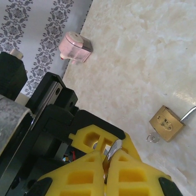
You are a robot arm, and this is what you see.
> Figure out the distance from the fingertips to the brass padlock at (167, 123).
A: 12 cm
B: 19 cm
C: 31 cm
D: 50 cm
B: 19 cm
